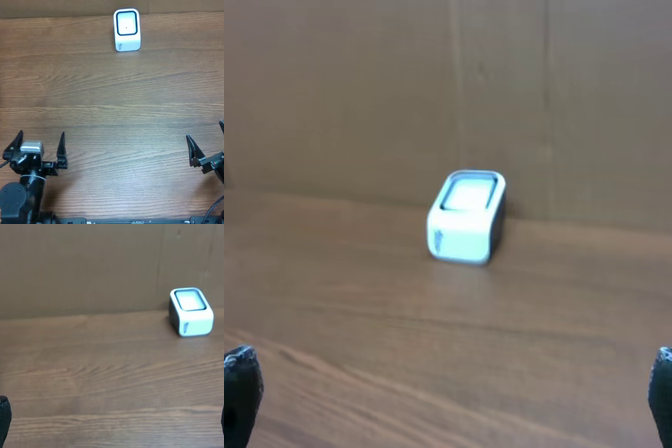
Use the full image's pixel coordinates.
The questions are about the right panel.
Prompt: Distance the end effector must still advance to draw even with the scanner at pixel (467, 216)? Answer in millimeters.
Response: 420

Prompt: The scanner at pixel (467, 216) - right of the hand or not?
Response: yes

